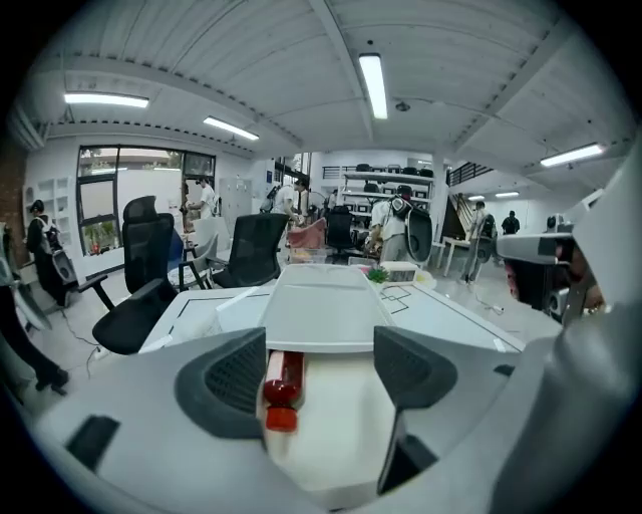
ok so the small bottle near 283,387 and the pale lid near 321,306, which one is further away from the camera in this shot pale lid
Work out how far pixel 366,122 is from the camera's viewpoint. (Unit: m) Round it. 2.1
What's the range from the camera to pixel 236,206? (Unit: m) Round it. 3.6
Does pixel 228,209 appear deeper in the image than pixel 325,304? yes
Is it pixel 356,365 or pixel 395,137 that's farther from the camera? pixel 395,137
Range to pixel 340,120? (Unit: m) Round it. 2.3
